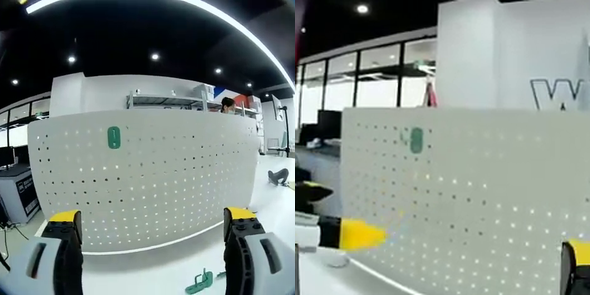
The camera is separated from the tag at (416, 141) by 46 centimeters.
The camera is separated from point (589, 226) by 31 centimeters.
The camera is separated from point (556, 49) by 252 centimeters.
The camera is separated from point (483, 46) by 268 centimeters.
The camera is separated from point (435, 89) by 300 centimeters.
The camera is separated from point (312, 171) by 246 centimeters.
